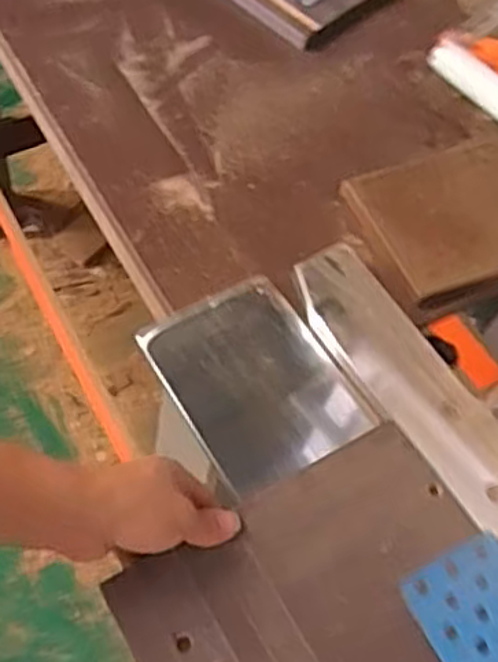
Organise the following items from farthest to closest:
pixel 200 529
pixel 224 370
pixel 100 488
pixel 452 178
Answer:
pixel 452 178 → pixel 224 370 → pixel 200 529 → pixel 100 488

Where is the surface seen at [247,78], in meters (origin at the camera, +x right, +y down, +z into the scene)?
(-0.002, -0.273, 0.881)

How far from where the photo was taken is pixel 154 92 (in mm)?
853

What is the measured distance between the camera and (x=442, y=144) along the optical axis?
864 mm

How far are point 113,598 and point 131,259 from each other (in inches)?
12.25

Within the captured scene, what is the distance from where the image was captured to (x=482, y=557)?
564 mm

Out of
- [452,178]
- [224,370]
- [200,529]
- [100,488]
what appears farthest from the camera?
[452,178]

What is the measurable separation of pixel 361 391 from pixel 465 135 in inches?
13.09

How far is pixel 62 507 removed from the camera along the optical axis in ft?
1.676

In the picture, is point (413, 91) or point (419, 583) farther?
point (413, 91)

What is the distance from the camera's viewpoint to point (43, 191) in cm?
177.4

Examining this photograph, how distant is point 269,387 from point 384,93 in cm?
37.6

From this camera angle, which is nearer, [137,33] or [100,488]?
[100,488]

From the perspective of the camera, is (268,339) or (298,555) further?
(268,339)

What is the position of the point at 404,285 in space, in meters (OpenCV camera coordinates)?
(0.135, -0.041, 0.753)

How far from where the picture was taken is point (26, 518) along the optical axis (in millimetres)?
504

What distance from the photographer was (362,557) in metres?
0.610

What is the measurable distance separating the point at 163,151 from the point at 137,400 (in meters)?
0.852

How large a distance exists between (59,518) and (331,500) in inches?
8.29

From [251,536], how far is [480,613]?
0.157 meters

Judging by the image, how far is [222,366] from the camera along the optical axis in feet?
2.266

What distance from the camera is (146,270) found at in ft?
2.466

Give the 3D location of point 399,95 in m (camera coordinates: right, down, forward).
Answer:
(0.157, -0.251, 0.888)
